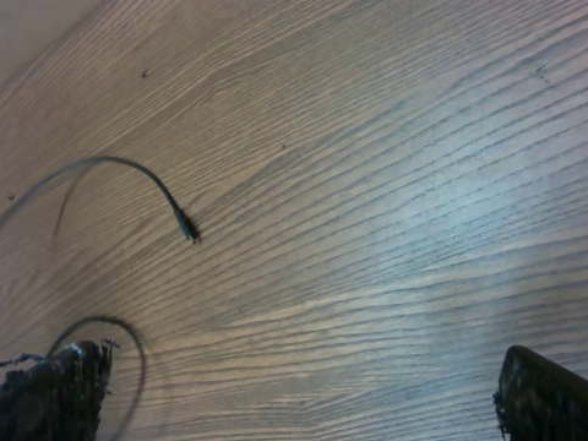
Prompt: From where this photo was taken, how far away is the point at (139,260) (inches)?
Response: About 15.9 inches.

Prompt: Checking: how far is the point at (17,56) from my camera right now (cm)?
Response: 49.7 centimetres.

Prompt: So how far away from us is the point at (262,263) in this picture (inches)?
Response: The camera is 13.2 inches from the point at (262,263).

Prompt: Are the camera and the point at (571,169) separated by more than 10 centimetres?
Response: Yes.

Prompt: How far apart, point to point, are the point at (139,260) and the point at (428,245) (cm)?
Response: Best guess: 28.1 centimetres.

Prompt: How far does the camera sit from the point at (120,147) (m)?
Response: Roughly 0.424 metres from the viewpoint.

